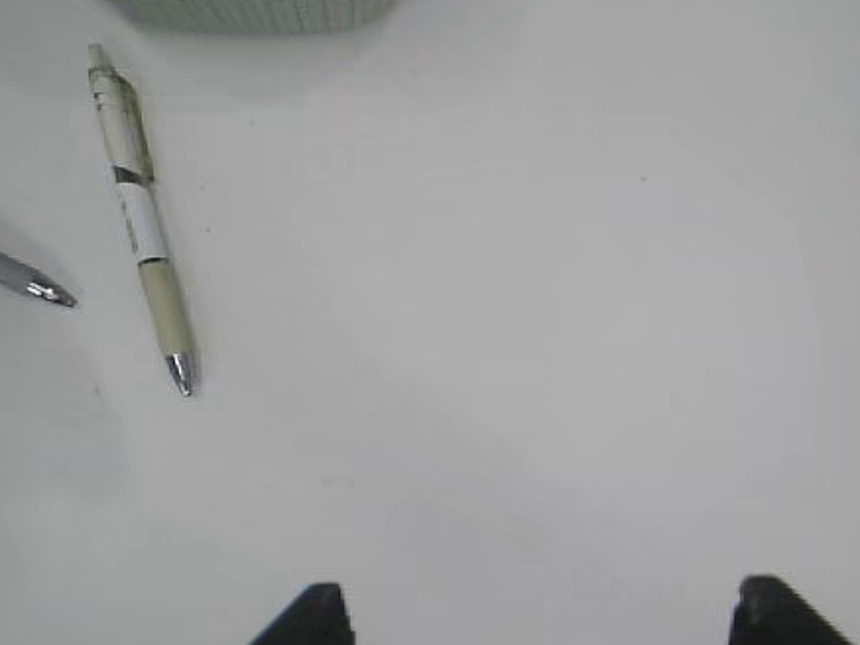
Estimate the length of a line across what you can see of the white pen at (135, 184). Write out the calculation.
True span ≈ 14.9 cm
Edges: (103, 49), (185, 393)
Span in the image = sqrt((185 - 103)^2 + (393 - 49)^2) = 354 px
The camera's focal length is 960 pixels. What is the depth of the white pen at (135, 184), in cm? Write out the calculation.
Distance = focal length * true span / span in the image = 960 * 14.9 / 354 = 40.4 cm
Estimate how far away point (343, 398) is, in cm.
39.7
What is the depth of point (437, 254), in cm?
41.0
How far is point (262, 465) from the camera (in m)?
0.389
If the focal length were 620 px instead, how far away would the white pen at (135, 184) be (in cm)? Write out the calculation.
Distance = focal length * true span / span in the image = 620 * 14.9 / 354 = 26.1 cm
